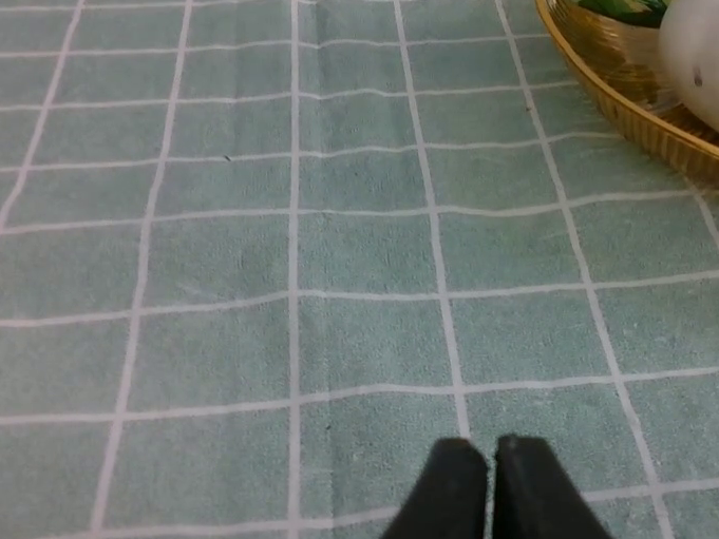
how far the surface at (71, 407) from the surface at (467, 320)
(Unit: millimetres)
115 mm
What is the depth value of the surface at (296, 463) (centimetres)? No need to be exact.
25 cm
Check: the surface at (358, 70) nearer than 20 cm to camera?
No
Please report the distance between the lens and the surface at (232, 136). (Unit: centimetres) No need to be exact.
36 cm
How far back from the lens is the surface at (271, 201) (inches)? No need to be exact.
13 in
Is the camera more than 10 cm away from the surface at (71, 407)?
Yes
